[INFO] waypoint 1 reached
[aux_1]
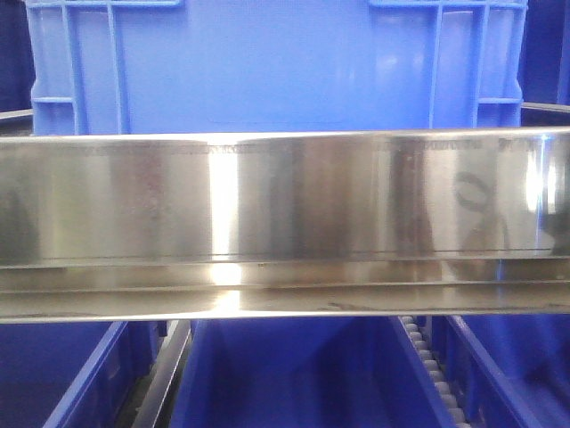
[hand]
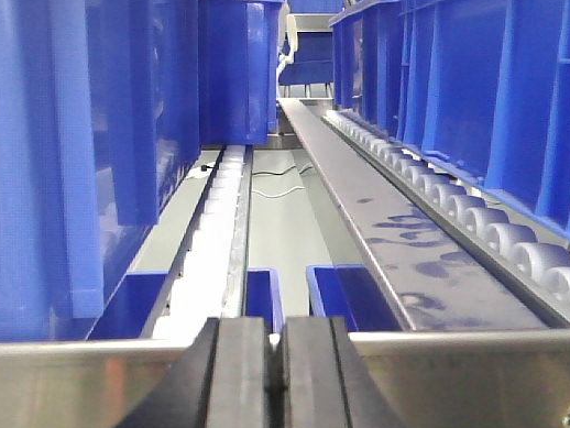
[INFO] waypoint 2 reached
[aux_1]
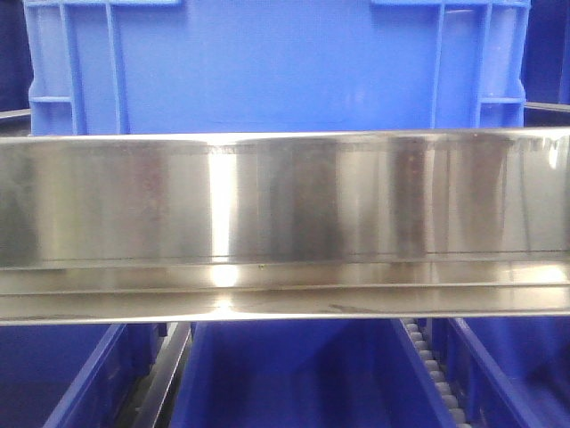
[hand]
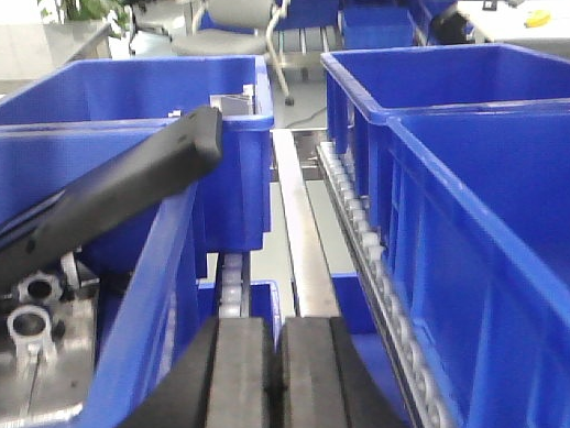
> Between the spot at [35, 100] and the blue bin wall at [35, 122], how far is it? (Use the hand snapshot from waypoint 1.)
0.007 m
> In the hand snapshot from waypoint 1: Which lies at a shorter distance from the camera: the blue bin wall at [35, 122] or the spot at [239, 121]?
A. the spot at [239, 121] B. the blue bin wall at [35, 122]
B.
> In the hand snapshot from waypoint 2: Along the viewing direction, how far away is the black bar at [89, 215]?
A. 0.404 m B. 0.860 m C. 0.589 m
A.
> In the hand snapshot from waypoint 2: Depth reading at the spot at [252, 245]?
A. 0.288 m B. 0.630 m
B.
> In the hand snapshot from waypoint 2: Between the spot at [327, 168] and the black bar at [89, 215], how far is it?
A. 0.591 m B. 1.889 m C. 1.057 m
A.
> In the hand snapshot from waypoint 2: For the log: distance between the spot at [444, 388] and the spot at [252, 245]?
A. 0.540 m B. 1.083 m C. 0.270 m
C.
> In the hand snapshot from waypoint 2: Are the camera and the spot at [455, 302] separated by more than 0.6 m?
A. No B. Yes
A.
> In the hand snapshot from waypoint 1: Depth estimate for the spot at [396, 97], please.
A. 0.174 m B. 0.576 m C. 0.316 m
B.
